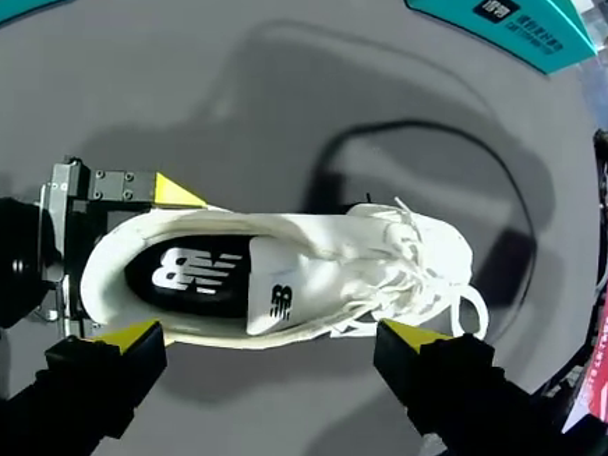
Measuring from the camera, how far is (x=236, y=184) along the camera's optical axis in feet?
0.764

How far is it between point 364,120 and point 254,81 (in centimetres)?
10.7

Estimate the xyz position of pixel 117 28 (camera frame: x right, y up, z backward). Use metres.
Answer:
(-0.175, 0.196, -0.197)

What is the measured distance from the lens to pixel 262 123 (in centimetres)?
23.7

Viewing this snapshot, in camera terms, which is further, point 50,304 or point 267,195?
point 267,195

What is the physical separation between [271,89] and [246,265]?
0.153 meters

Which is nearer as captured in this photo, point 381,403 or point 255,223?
point 255,223

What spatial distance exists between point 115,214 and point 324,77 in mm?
222

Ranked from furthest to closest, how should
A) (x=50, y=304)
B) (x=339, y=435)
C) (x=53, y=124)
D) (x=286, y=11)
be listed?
(x=339, y=435)
(x=286, y=11)
(x=53, y=124)
(x=50, y=304)

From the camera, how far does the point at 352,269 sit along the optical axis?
0.171 m

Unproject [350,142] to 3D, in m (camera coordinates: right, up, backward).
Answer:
(0.043, 0.076, -0.258)

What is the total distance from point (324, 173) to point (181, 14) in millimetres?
210

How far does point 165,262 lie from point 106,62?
19.9 centimetres

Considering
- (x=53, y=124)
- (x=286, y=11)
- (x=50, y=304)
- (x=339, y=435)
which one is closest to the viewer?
(x=50, y=304)

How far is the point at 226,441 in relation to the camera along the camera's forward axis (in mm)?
232

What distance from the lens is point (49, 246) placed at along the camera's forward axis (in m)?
0.129

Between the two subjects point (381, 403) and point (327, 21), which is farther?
point (381, 403)

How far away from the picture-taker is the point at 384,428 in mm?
279

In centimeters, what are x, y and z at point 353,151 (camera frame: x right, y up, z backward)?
(4.5, 6.9, -25.9)

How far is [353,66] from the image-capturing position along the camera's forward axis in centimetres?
25.9

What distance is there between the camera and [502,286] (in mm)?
321

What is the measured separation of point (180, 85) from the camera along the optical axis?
0.714 feet

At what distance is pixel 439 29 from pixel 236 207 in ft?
1.116
